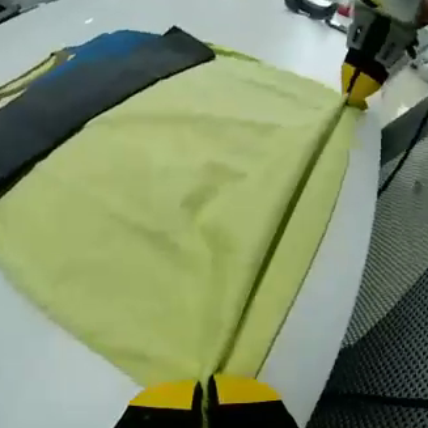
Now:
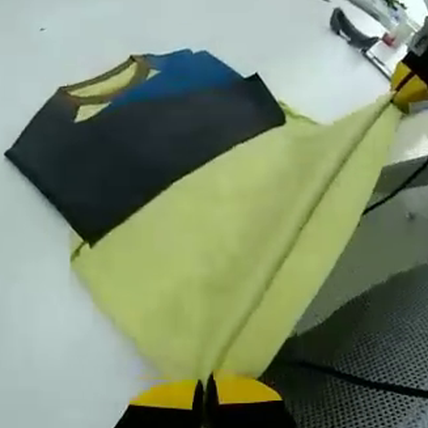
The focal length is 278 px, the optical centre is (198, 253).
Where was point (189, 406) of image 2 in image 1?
on the gripper
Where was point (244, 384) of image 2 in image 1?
on the gripper
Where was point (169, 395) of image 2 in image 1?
on the gripper
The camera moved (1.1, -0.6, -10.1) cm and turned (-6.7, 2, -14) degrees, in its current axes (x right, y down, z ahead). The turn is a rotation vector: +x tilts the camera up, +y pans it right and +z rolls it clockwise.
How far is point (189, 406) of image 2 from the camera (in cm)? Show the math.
Same point in image 1: it moves with the camera, so can't triangulate
Depth ≈ 8.4 cm
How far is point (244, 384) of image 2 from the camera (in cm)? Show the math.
Same point in image 1: it moves with the camera, so can't triangulate
Depth ≈ 9.7 cm
